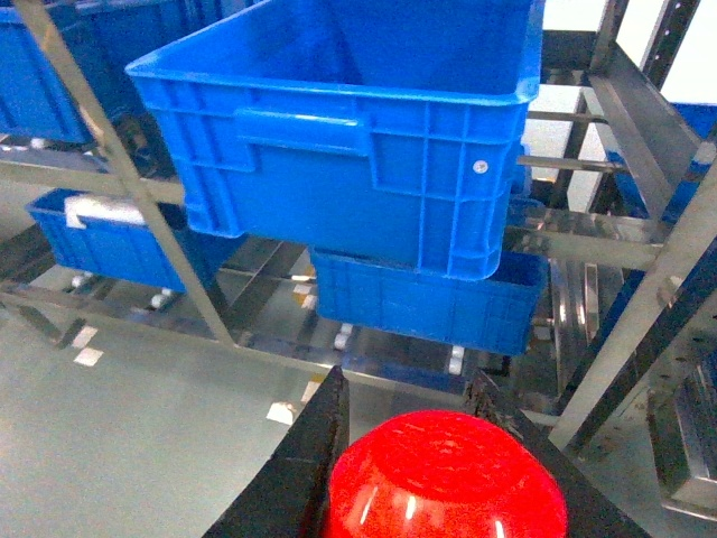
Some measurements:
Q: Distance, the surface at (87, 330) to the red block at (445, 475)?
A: 58.2 inches
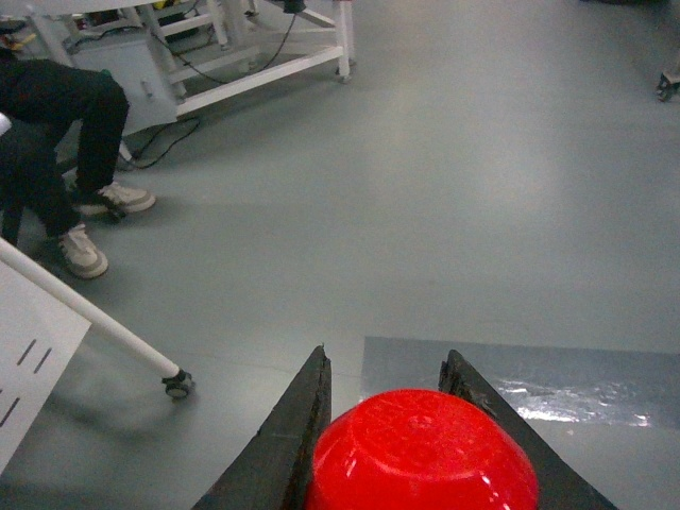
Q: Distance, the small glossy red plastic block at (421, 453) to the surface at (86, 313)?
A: 38.3 inches
